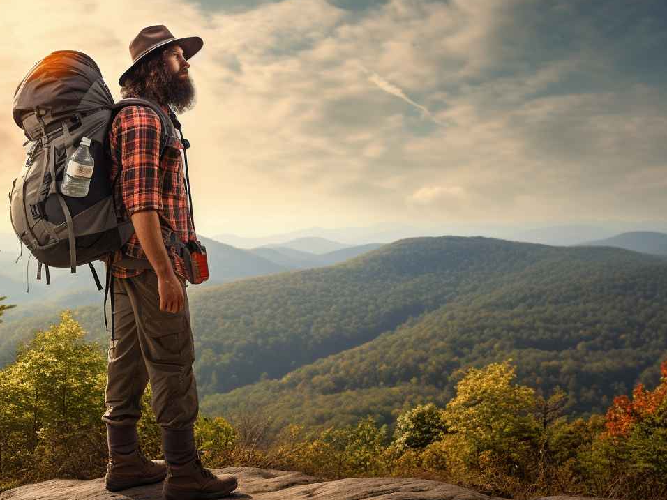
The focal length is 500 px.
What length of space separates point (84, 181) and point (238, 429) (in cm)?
568

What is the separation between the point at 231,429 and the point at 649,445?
12893mm

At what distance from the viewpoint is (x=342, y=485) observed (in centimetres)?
401

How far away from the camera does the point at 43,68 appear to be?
9.49ft

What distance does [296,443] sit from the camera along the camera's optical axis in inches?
321

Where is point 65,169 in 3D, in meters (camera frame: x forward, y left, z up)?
(2.78, 1.53, 0.46)

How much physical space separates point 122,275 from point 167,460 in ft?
4.29

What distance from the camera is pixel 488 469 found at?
9.92 m

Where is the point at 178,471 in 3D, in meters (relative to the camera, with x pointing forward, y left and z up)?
(3.36, 1.07, -1.52)

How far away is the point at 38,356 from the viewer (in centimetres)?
1117

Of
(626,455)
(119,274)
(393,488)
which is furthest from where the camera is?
(626,455)

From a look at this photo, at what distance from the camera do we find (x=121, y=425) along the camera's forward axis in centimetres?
349

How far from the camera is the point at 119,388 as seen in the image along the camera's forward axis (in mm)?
3409

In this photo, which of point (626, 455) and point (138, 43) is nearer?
point (138, 43)

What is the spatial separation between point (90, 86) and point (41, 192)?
71 cm

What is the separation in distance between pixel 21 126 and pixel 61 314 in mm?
13723

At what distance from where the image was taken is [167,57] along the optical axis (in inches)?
129

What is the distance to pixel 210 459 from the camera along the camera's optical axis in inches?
223

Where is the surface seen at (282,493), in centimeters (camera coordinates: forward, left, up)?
(387, 40, -190)

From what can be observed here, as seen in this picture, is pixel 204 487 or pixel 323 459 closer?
pixel 204 487

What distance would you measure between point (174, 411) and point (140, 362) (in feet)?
1.57

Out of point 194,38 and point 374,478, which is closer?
point 194,38

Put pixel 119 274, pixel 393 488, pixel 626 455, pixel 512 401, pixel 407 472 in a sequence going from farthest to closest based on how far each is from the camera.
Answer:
1. pixel 512 401
2. pixel 626 455
3. pixel 407 472
4. pixel 393 488
5. pixel 119 274
